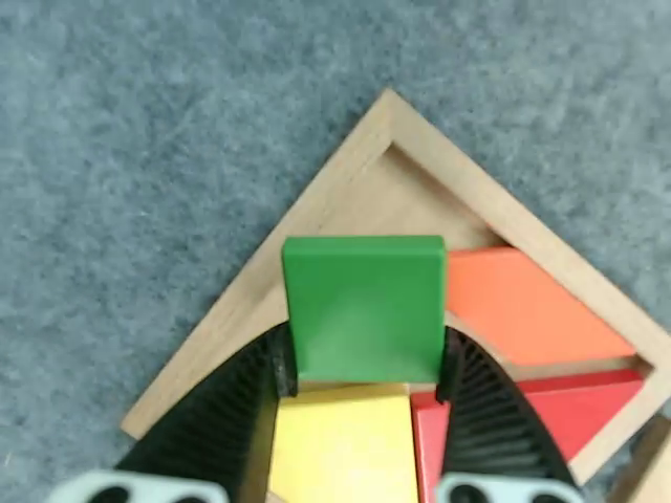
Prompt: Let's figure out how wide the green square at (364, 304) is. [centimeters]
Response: 3.6 cm

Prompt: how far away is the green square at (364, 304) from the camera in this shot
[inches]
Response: 4.2 in

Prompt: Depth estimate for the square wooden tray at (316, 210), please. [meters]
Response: 0.125 m

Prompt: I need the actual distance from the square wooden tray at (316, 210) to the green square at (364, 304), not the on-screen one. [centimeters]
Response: 3.2 cm

